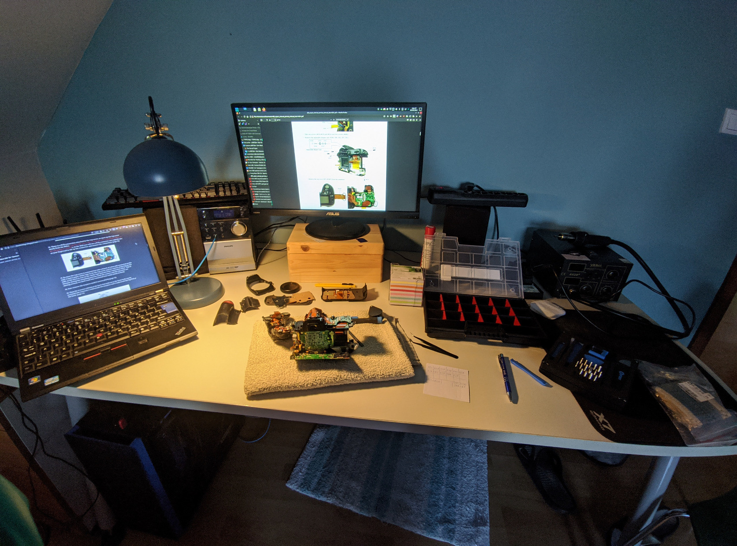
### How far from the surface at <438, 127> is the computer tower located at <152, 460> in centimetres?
113.4

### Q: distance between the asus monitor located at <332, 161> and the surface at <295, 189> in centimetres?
13.4

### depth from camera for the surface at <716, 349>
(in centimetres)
131.4

